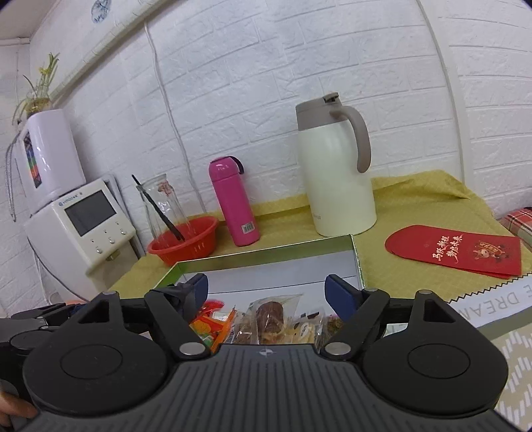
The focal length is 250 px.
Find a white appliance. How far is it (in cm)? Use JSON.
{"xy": [80, 236], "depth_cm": 53.0}
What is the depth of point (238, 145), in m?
0.556
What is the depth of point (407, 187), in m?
0.468
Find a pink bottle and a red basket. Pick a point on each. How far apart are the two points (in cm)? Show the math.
Pink bottle: pixel (226, 170), depth ≈ 50.0 cm
Red basket: pixel (200, 246), depth ≈ 51.4 cm
Offset across the image ≈ 17.0 cm
Depth offset = 51.4 - 50.0 = 1.4 cm
Distance = √(offset across the image² + depth offset²) = √(17.0² + 1.4²) = 17.1 cm
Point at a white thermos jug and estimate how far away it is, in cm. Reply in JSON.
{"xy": [333, 138], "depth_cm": 39.4}
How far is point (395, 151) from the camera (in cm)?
47.3
